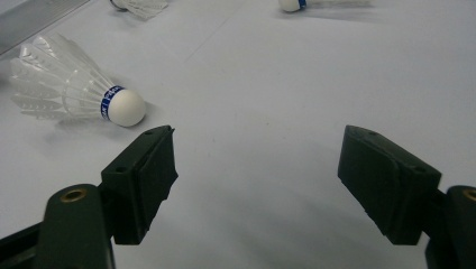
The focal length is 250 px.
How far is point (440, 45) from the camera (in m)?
0.171
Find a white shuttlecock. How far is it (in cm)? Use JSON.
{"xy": [63, 86], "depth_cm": 15.9}
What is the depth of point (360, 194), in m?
0.084
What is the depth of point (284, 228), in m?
0.114
